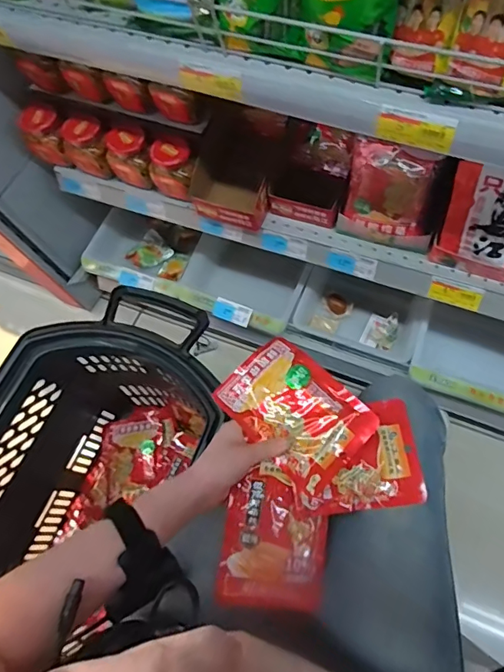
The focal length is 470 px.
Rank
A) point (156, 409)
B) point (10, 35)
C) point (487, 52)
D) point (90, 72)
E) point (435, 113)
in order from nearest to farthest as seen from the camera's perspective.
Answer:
point (487, 52), point (435, 113), point (10, 35), point (90, 72), point (156, 409)

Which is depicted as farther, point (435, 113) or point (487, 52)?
point (435, 113)

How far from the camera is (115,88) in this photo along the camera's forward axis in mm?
719

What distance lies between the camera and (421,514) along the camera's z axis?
0.502m

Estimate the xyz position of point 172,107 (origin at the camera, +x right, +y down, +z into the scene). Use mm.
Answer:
(-122, -354, 700)

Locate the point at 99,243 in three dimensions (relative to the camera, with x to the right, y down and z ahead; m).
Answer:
(-0.344, -0.214, 1.080)

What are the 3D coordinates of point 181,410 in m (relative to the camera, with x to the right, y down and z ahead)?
(-0.139, 0.146, 0.984)

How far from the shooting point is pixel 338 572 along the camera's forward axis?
0.500m

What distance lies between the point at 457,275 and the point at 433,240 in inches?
2.73

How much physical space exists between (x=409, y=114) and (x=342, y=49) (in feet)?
0.313

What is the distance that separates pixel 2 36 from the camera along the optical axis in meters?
0.611

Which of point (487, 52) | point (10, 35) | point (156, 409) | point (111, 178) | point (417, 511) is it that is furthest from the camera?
point (156, 409)

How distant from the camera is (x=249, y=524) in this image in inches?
20.32

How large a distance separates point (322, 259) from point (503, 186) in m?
0.299

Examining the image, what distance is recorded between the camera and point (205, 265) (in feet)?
3.481

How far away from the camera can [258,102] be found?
0.515 metres

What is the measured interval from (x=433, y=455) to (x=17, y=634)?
0.432 metres

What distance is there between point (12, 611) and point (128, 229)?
89.0cm

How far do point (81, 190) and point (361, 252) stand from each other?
0.558m

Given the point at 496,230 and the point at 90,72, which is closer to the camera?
the point at 496,230

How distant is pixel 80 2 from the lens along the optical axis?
563 millimetres

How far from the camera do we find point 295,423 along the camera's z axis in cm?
53.3

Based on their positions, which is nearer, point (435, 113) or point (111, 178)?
point (435, 113)
